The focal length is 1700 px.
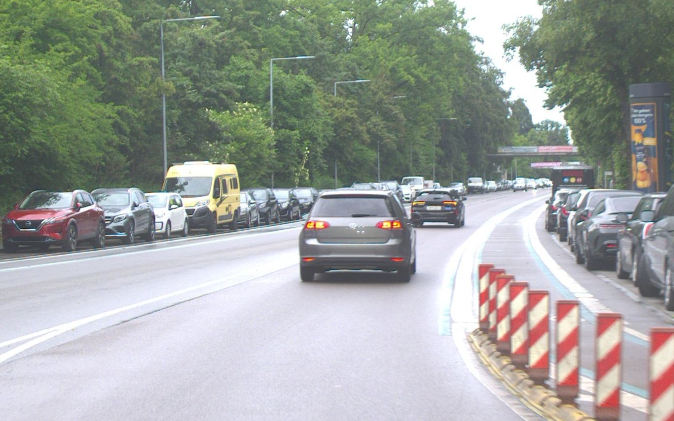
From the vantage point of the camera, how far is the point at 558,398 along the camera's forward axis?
36.0ft

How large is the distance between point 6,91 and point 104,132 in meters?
6.25

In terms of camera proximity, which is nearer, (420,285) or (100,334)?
(100,334)

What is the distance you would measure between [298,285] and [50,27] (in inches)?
1285

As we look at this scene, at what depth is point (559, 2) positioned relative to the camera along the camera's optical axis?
6654cm

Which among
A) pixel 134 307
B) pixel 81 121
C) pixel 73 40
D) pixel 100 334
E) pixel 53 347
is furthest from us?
pixel 73 40

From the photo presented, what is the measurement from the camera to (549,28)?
64890mm

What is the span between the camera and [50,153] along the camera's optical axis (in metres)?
53.2

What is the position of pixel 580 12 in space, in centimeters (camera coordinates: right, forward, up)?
(928, 6503, 750)

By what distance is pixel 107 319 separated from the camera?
19.0 meters

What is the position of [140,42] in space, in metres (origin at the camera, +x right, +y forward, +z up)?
(-7.26, 62.59, 6.17)

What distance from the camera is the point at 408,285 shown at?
991 inches

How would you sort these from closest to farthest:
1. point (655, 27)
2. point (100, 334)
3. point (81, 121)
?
point (100, 334)
point (81, 121)
point (655, 27)

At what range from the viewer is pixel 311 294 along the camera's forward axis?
22784 mm

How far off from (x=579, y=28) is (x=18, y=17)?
20986 mm

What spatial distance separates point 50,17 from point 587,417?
47911 millimetres

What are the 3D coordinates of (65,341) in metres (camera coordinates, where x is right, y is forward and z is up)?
(-2.60, 16.25, -1.25)

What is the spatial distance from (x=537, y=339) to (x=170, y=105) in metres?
54.3

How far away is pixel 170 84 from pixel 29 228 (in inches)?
909

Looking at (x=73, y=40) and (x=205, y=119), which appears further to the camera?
(x=205, y=119)

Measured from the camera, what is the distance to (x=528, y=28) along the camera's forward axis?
65.3m

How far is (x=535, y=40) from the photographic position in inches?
2552
